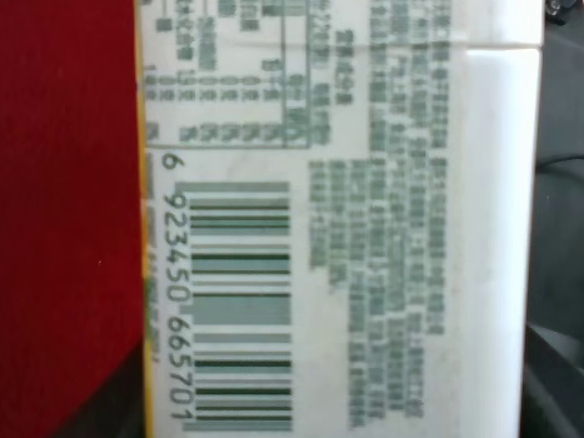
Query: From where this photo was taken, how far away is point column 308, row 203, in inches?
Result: Point column 308, row 203 sits about 3.4 in away.
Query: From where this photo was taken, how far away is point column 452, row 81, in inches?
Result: Point column 452, row 81 sits about 3.3 in away.
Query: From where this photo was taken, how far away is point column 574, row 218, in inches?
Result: Point column 574, row 218 sits about 19.0 in away.
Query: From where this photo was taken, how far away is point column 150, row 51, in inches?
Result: Point column 150, row 51 sits about 3.4 in away.
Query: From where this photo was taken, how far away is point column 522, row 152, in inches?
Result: Point column 522, row 152 sits about 3.4 in away.
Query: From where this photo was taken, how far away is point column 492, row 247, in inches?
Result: Point column 492, row 247 sits about 3.4 in away.
